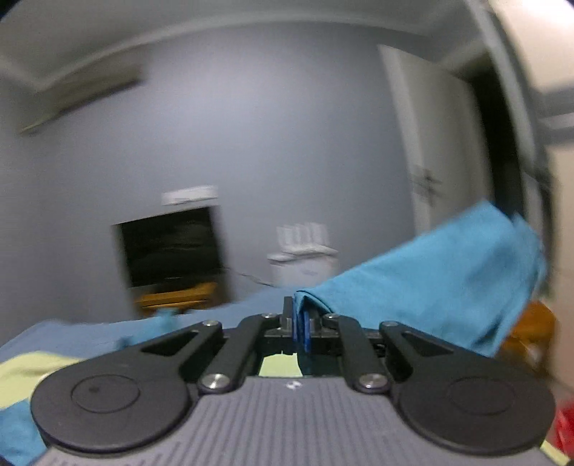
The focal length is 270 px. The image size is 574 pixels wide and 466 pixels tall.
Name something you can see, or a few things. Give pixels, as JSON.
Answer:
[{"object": "sleeve", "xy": [429, 275]}]

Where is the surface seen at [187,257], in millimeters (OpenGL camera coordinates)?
(-788, -115, -1866)

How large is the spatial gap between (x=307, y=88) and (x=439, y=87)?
48.73 inches

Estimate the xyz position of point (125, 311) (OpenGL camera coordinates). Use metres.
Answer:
(-1.453, -0.598, -1.916)

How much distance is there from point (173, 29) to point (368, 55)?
186.6cm

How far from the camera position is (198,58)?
1.844m

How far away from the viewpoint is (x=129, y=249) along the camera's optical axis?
177.6 centimetres

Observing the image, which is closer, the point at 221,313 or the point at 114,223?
the point at 221,313

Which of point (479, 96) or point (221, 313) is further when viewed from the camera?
point (479, 96)

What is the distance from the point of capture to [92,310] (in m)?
1.862

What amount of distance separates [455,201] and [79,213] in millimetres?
3295

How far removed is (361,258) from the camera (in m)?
2.061

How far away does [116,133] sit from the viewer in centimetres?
182.1

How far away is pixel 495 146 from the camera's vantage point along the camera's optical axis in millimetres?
2146

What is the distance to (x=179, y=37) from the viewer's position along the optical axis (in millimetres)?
1787

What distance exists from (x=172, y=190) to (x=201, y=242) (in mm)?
504

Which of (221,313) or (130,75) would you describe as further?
(130,75)

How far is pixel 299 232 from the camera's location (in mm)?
2036
